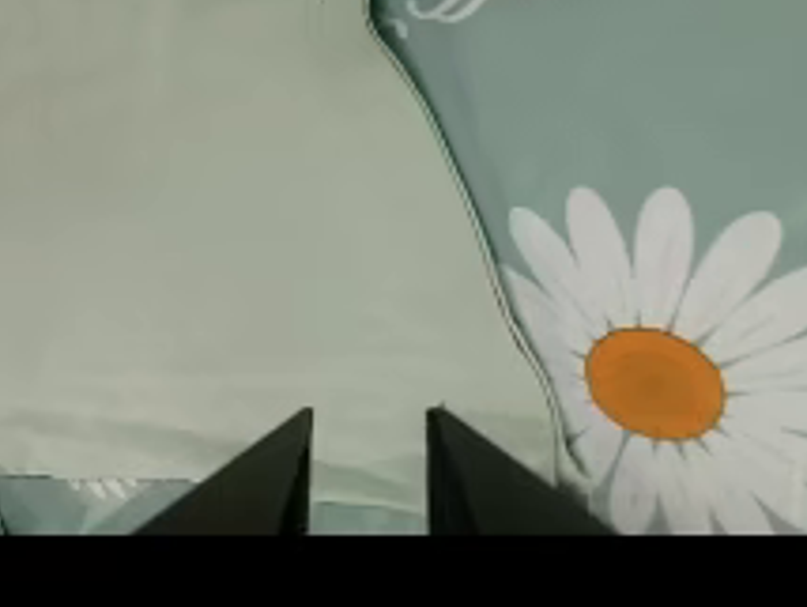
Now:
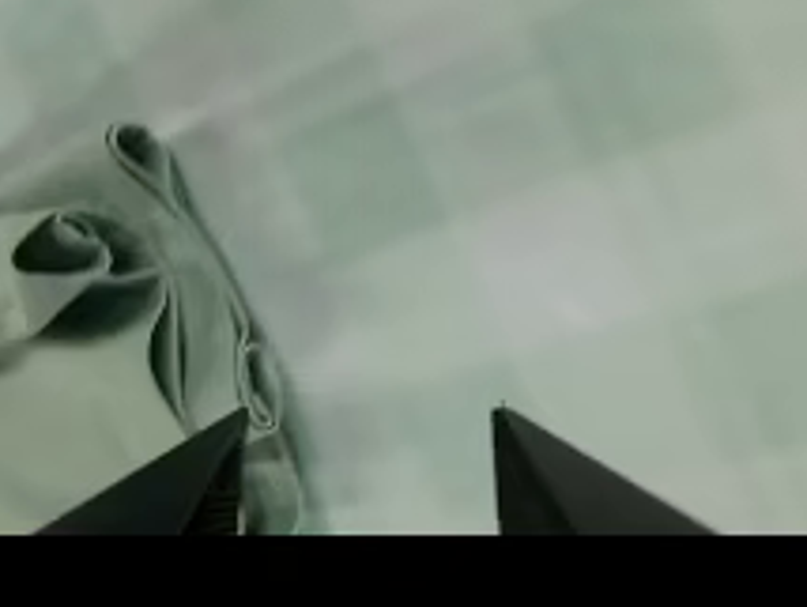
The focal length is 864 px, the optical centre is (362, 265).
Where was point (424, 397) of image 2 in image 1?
out of view
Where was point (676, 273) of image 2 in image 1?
out of view
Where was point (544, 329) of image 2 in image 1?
out of view
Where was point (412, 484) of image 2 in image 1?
out of view
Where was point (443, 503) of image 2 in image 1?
out of view
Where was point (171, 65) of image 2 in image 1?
out of view
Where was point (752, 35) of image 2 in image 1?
out of view
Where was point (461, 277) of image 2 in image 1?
out of view
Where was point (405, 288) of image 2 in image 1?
out of view
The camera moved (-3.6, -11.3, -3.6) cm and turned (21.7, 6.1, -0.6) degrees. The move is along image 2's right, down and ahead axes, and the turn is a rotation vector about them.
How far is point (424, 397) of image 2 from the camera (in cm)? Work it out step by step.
Same point in image 1: out of view, so can't triangulate
Depth: about 25.0 cm
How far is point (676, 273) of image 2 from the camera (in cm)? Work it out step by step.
Same point in image 1: out of view, so can't triangulate
Depth: about 21.6 cm
